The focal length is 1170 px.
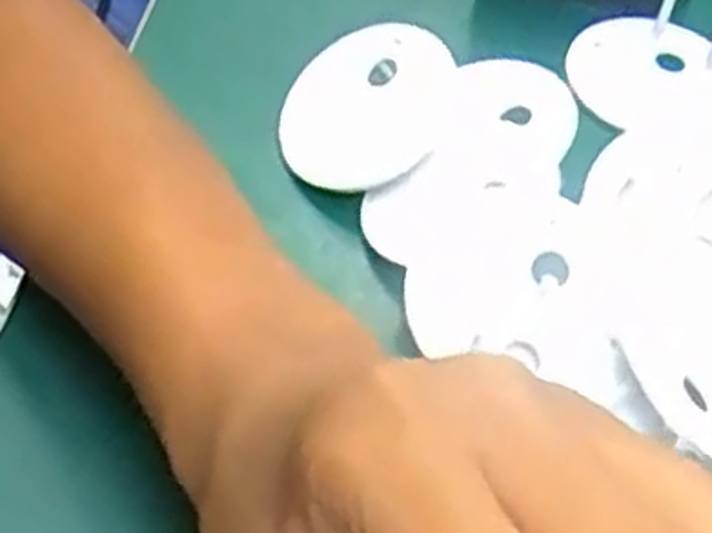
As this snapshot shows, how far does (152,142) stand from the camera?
1.041ft

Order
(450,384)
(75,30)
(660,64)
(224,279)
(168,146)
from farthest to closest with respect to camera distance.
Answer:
(660,64), (75,30), (168,146), (224,279), (450,384)

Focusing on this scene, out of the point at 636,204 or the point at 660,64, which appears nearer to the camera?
the point at 636,204

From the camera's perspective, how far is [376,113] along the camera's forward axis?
388 millimetres

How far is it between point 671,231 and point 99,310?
0.608 ft

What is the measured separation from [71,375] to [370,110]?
13.2 cm

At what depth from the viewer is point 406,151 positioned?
1.251ft

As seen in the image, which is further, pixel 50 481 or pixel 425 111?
pixel 425 111

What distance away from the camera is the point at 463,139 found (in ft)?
1.248

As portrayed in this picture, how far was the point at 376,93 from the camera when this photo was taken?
1.270 feet

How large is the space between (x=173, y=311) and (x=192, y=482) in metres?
0.043

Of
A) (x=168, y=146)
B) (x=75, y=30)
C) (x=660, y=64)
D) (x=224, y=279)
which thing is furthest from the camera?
(x=660, y=64)

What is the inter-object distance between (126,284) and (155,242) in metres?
0.015

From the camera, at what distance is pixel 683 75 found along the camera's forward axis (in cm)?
42.7

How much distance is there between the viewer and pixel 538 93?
1.237 ft

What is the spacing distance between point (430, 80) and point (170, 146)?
100mm

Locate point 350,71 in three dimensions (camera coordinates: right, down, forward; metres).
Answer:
(-0.002, -0.065, 0.387)

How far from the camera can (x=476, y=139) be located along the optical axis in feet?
1.251

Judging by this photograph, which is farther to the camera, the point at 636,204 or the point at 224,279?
the point at 636,204

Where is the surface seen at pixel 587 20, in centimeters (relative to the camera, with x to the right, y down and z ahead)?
(8.7, -9.3, 44.1)

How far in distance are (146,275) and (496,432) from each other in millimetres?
131

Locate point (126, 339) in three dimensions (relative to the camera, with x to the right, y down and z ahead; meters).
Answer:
(-0.057, 0.018, 0.289)

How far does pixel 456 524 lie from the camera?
163 mm
